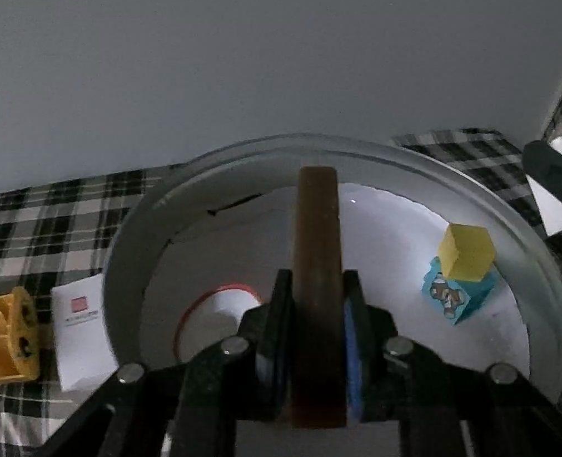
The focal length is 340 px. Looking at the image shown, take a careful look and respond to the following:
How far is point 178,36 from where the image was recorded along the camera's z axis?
0.884 ft

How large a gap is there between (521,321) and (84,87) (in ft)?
1.375

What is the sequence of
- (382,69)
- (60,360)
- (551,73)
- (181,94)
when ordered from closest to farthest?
(60,360) < (181,94) < (382,69) < (551,73)

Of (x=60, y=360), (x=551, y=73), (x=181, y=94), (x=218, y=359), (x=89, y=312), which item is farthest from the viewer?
(x=551, y=73)

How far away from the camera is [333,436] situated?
15.9 centimetres

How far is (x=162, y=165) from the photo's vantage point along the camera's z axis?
35.8 centimetres

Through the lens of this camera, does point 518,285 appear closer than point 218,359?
No

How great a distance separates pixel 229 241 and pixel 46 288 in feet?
0.524

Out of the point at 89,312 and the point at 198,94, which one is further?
the point at 198,94

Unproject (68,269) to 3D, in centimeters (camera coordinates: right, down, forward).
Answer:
(-17.5, 3.8, 24.3)

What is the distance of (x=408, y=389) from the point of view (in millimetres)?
66

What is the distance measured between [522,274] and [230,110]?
0.305m

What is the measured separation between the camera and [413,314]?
0.217 meters

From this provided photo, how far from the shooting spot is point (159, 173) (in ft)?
1.143

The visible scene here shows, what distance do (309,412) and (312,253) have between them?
0.175 ft

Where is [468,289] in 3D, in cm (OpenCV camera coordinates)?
(11.7, 4.1, 19.3)

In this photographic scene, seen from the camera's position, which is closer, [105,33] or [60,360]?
[60,360]

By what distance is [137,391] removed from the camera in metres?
0.069

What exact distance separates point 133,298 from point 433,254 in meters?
0.220

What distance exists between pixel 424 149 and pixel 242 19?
28.0 cm

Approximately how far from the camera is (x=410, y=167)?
0.269 metres

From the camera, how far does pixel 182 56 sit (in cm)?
28.4

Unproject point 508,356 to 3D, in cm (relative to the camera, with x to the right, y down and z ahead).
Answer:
(14.9, 9.2, 18.4)
